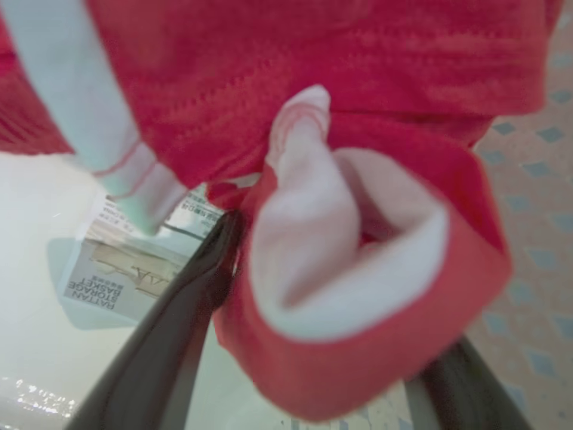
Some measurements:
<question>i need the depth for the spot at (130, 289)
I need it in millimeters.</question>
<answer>roughly 134 millimeters</answer>
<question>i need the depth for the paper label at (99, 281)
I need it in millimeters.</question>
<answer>roughly 131 millimeters</answer>
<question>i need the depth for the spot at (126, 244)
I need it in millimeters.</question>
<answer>roughly 125 millimeters</answer>
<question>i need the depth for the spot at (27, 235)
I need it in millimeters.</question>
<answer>roughly 119 millimeters</answer>
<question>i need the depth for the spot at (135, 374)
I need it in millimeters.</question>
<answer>roughly 56 millimeters</answer>
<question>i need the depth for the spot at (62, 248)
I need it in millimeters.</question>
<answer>roughly 123 millimeters</answer>
